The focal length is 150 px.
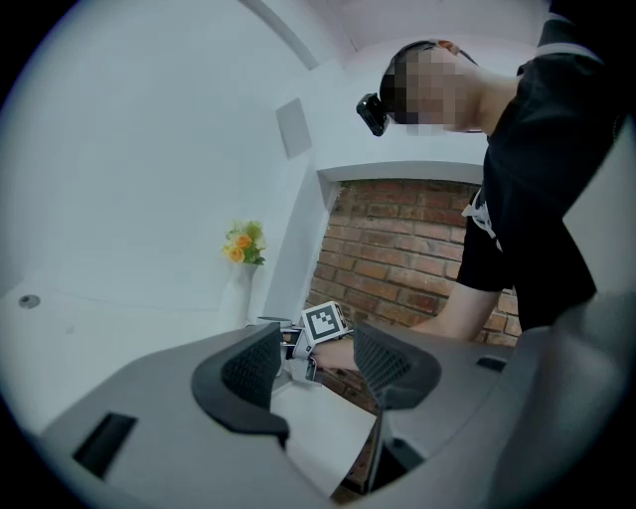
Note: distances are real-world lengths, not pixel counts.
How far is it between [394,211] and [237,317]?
0.641 metres

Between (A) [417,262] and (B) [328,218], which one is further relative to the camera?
(B) [328,218]

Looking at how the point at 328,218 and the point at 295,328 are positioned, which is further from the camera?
the point at 328,218

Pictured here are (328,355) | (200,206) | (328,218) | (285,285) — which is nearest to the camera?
(328,355)

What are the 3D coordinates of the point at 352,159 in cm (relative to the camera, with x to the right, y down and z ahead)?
(12.4, -32.9, 46.8)

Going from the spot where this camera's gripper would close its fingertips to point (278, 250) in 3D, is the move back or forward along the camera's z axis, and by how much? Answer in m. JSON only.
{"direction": "forward", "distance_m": 0.397}

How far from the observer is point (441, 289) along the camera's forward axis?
14.52 inches

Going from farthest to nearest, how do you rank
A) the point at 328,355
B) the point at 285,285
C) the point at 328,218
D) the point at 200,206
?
the point at 328,218, the point at 285,285, the point at 200,206, the point at 328,355

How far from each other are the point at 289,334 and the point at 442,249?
0.491m

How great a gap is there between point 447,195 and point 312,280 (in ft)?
2.002

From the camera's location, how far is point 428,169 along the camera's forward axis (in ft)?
1.189

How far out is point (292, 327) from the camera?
26.5cm

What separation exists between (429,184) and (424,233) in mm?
191

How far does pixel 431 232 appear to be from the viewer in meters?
0.416

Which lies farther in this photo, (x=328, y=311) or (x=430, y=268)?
(x=430, y=268)

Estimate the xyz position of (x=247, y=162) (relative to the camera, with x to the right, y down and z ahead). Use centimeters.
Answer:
(-25.1, -33.3, 47.1)

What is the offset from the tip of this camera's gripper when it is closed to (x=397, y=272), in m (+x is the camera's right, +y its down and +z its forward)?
(0.255, 0.010, 0.347)

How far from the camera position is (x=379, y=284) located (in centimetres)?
48.1

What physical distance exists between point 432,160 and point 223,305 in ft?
2.490

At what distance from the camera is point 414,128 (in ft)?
1.165

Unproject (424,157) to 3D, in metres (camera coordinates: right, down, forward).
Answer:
(0.312, -0.278, 0.334)

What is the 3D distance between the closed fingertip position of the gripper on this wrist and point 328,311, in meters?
0.167

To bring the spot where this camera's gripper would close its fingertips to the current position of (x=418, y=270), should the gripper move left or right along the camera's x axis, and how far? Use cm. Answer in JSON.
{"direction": "right", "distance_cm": 31.4}

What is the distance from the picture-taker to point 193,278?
1.331 ft

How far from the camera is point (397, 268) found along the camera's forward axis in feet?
1.499

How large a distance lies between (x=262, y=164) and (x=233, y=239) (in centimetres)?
34.2

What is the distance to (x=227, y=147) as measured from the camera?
1.309ft
